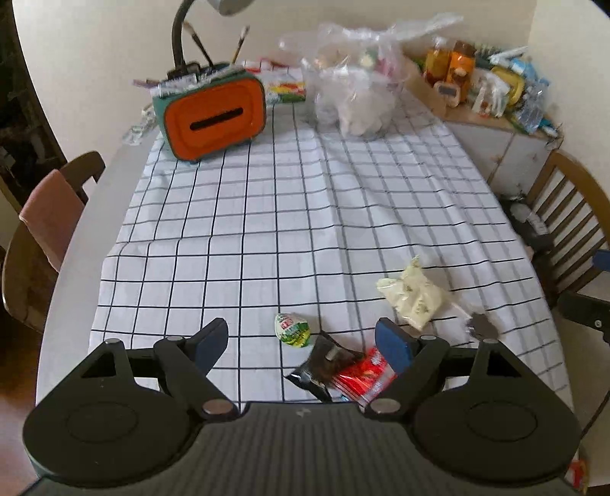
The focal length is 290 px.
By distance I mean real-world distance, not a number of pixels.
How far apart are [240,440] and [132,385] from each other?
35 millimetres

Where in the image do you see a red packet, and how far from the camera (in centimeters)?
(362, 378), 25.9 centimeters

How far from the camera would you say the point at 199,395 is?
0.064m

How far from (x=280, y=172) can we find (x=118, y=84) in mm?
695

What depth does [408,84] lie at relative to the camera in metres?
0.684

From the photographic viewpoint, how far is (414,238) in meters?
0.398

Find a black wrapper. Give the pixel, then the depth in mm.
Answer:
(324, 363), 270 mm

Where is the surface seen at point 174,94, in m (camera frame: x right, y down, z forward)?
(-0.206, -0.260, 0.378)

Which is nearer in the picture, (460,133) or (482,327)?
(482,327)

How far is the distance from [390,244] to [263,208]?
0.194 metres

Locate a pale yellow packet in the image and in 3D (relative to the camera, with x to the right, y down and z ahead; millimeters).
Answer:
(414,298), at (131, 50, 312)

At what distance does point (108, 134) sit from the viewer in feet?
2.542

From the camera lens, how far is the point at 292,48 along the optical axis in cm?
41.8

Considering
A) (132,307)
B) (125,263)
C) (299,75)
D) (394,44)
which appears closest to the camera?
(132,307)

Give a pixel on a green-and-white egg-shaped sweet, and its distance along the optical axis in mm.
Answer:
(292, 329), 304 mm

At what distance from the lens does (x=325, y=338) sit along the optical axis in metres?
0.302

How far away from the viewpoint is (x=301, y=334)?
300 mm

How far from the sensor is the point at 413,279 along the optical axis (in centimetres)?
31.4

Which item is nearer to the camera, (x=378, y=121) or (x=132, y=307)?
(x=132, y=307)

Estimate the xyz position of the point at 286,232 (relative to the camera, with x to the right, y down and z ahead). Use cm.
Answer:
(-2.1, -3.1, 39.9)

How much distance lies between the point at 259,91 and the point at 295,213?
23.6 centimetres

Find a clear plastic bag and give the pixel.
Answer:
(358,95)

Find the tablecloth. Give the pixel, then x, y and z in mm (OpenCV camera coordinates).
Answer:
(290,214), at (-16, -60, 419)
